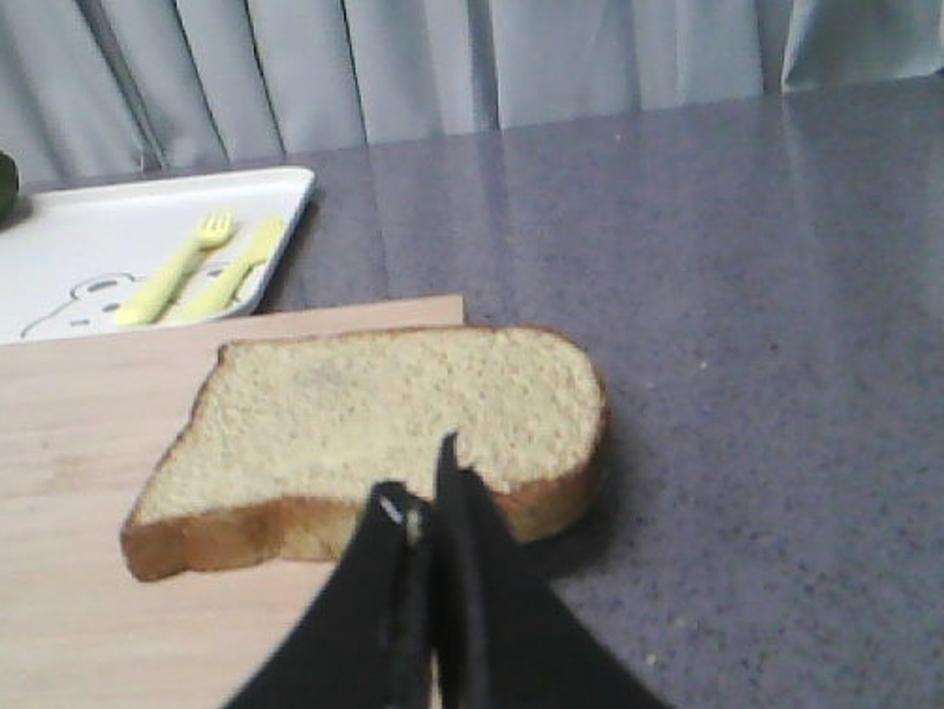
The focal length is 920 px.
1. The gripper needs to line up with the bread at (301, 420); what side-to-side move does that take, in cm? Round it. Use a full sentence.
Lining my fingers up with the bread at (301, 420) takes a sideways move of 4 centimeters to the left.
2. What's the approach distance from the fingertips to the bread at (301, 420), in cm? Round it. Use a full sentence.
In the gripper's forward direction, the gap from the tips to the bread at (301, 420) measures 17 centimeters.
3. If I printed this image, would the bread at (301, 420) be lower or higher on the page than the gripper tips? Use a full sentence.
In the image, the bread at (301, 420) appears higher than the gripper tips.
